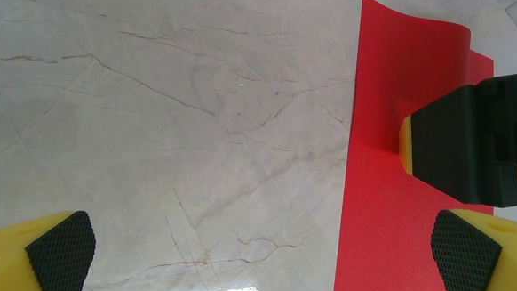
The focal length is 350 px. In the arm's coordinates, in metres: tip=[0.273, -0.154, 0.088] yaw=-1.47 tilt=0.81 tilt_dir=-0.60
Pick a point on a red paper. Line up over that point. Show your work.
Red paper: pixel (415, 59)
Spot straight below the gripper: (168, 195)
Gap right in the image: about 0.180 m
Gap up in the image: about 0.082 m
Image right, in the arm's axes = (cos(yaw), sin(yaw)) = (cos(-1.47), sin(-1.47)) = (0.101, -0.995)
Image up, in the arm's axes = (-sin(yaw), cos(yaw)) = (0.995, 0.101)
Move = gap right * image right + gap up * image up = 0.180 * (0.101, -0.995) + 0.082 * (0.995, 0.101) = (0.100, -0.171) m
Goal = tip + move = (0.273, -0.154) + (0.100, -0.171) = (0.373, -0.325) m
Distance to move = sqrt(0.100^2 + (-0.171)^2) = 0.198 m
Lined up before moving (within 0.02 m)? 0.198 >= 0.02, so no
